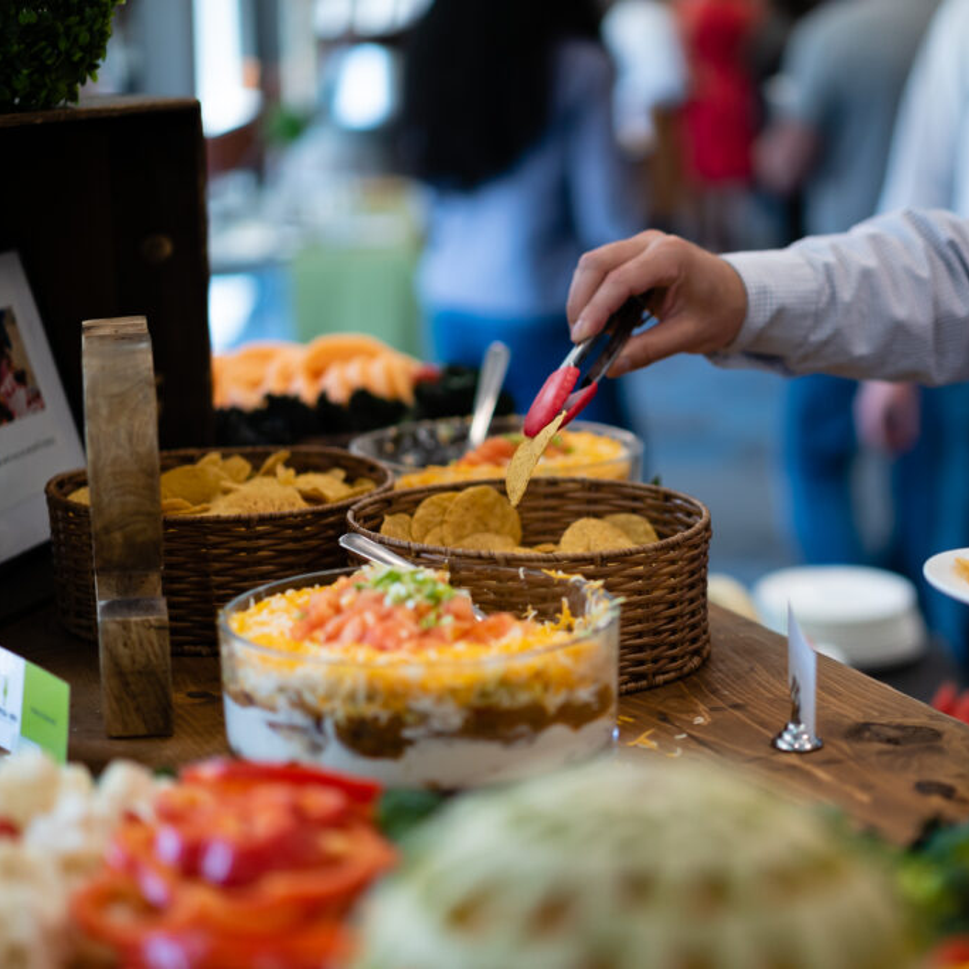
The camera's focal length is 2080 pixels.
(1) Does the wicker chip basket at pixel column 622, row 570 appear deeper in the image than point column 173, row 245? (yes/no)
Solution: no
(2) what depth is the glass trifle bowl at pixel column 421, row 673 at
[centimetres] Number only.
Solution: 114
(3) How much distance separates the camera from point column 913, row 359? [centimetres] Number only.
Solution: 170
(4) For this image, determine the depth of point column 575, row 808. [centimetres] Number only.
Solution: 88
